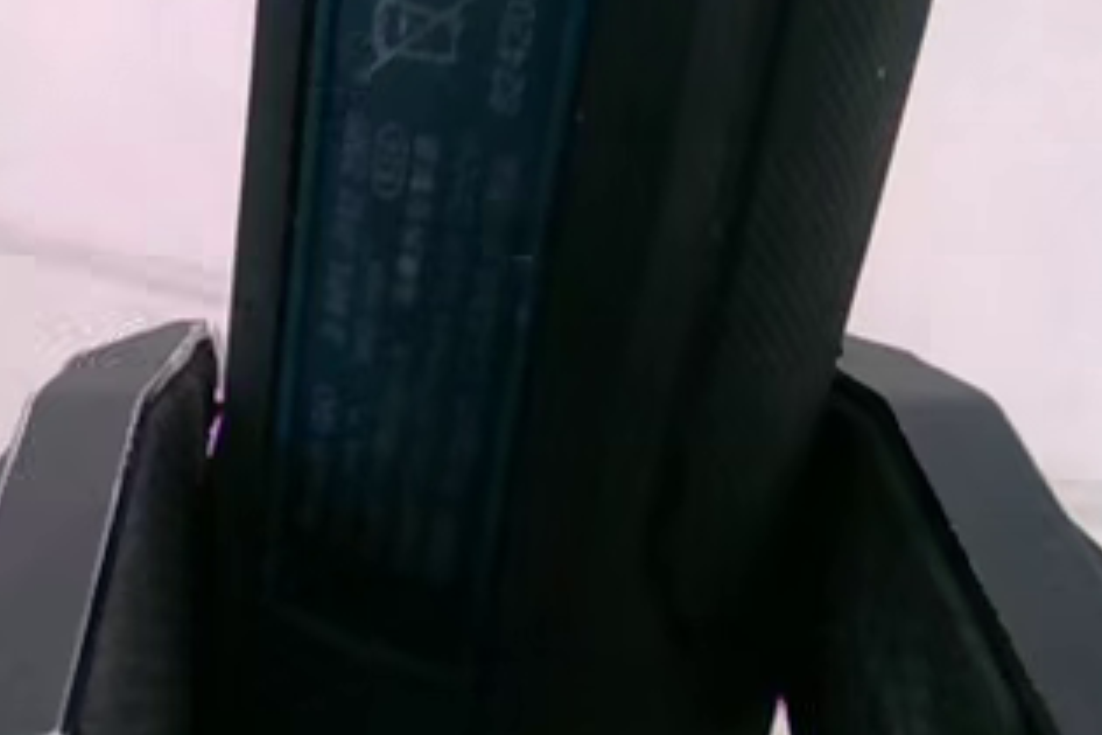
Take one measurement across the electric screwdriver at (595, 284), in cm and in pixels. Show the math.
Physical span ≈ 3.2 cm
Edge pixels: (239, 254), (849, 307)
Apparent span = sqrt((849 - 239)^2 + (307 - 254)^2) = 612 px
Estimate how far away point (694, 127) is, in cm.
6.2
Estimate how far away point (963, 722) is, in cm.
6.2
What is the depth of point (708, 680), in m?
0.075
